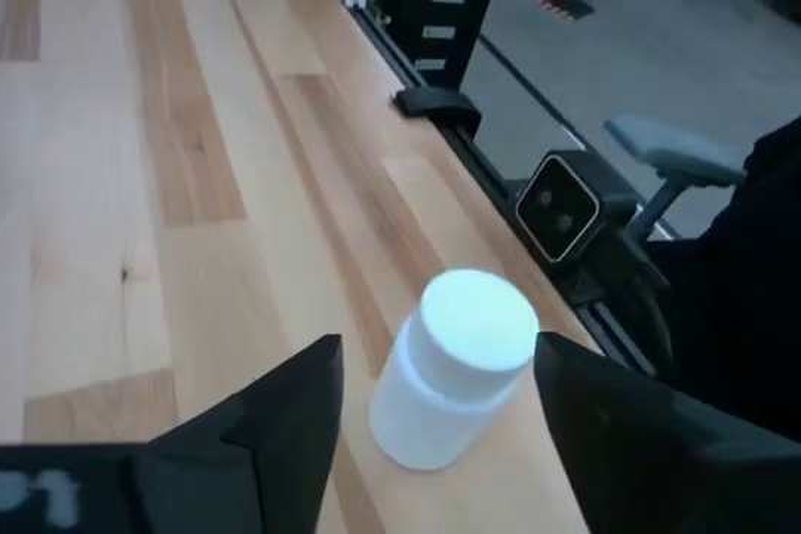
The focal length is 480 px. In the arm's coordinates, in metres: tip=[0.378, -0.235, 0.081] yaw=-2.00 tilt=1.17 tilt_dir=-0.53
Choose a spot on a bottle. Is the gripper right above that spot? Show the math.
Bottle: pixel (465, 341)
Spot straight below the gripper: (376, 495)
Gap right in the picture ~ 0.010 m
Gap up in the picture ~ 0.014 m
Picture right, in the arm's axes = (cos(yaw), sin(yaw)) = (cos(-2.00), sin(-2.00)) = (-0.416, -0.909)
Picture up, in the arm's axes = (-sin(yaw), cos(yaw)) = (0.909, -0.416)
Move = gap right * picture right + gap up * picture up = 0.010 * (-0.416, -0.909) + 0.014 * (0.909, -0.416) = (0.009, -0.015) m
New position = tip + move = (0.378, -0.235) + (0.009, -0.015) = (0.387, -0.250) m
Length of the move = sqrt(0.009**2 + (-0.015)**2) = 0.017 m
Lined up (within 0.02 m)? 0.017 < 0.02, so yes
